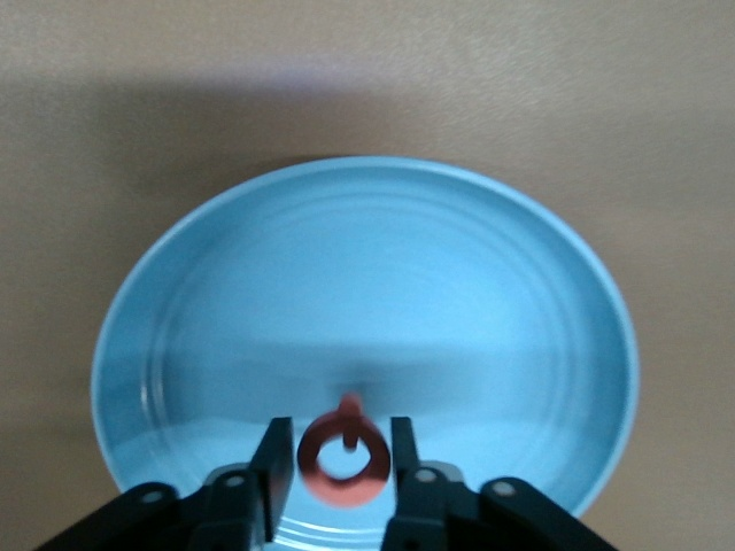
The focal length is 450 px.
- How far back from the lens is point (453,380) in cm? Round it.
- 18 cm
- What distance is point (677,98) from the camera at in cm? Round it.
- 15 cm
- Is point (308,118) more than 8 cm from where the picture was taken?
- yes
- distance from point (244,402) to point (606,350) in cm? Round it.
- 14 cm
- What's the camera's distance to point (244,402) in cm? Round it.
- 18 cm
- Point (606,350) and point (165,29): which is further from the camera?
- point (606,350)
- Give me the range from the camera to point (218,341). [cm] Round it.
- 17 cm
